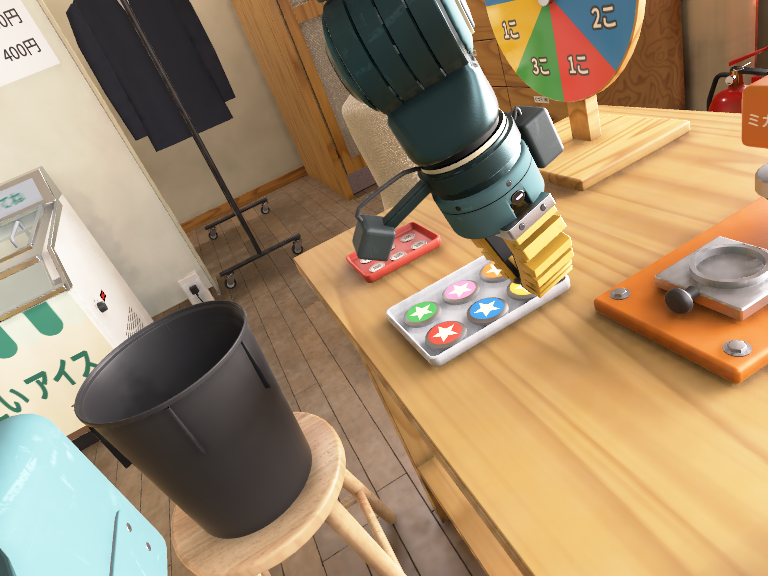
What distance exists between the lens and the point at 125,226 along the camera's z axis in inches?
92.77

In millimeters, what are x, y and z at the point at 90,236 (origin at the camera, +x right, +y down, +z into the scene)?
(-1265, -222, 2172)

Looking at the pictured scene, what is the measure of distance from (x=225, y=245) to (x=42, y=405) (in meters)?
1.68

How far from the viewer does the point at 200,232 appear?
3696 millimetres

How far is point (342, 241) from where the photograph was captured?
2.717ft

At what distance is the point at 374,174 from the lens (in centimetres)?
105.8

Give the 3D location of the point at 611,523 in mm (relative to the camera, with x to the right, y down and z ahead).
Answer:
(142, 147, 314)

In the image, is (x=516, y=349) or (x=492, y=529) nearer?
(x=492, y=529)

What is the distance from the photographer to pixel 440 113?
28.9cm

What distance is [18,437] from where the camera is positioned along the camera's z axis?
17.7cm

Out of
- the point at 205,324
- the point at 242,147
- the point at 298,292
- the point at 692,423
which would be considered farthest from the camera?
the point at 242,147

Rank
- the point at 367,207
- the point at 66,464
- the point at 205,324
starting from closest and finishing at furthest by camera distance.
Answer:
the point at 66,464 → the point at 205,324 → the point at 367,207

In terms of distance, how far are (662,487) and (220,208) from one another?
3.86 m

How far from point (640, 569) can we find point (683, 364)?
0.17 metres

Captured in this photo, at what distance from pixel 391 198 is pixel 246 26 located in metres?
2.90

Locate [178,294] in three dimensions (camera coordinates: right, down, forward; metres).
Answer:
(-1.045, 0.033, 2.563)

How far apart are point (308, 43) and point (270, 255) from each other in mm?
1175

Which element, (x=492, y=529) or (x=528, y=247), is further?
(x=492, y=529)

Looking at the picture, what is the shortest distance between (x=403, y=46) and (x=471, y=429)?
0.956 ft

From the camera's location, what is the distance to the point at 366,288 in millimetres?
669

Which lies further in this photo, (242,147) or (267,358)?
(242,147)

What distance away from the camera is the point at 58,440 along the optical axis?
191 millimetres

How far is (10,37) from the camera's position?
196.0 centimetres
